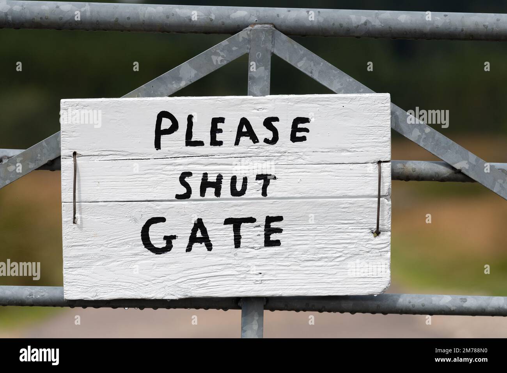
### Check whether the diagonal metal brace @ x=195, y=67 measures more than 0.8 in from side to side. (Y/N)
Y

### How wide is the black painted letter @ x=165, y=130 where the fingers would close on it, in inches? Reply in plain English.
A gripper closing on the black painted letter @ x=165, y=130 needs an opening of about 1.4 in.

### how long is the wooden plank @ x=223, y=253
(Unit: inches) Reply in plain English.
The estimate for the length of the wooden plank @ x=223, y=253 is 20.3 in.

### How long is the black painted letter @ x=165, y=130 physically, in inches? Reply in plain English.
The physical length of the black painted letter @ x=165, y=130 comes to roughly 2.5 in.

